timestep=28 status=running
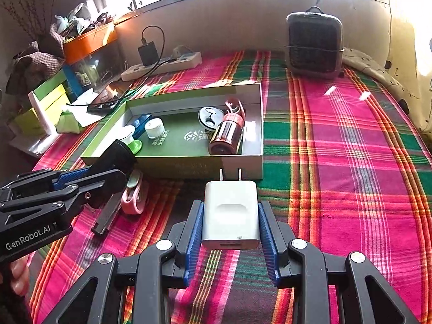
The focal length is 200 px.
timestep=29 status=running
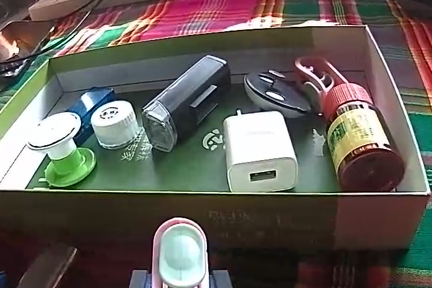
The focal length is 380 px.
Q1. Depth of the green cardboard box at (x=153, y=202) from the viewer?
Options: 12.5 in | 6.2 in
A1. 6.2 in

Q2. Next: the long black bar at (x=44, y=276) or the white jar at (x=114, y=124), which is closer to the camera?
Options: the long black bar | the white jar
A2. the long black bar

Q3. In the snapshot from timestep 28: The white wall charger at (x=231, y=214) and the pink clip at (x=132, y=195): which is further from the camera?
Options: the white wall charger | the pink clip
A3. the pink clip

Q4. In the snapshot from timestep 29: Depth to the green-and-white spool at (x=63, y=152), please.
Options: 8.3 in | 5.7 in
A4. 8.3 in

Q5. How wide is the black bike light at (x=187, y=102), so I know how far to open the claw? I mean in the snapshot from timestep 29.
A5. 1.1 in

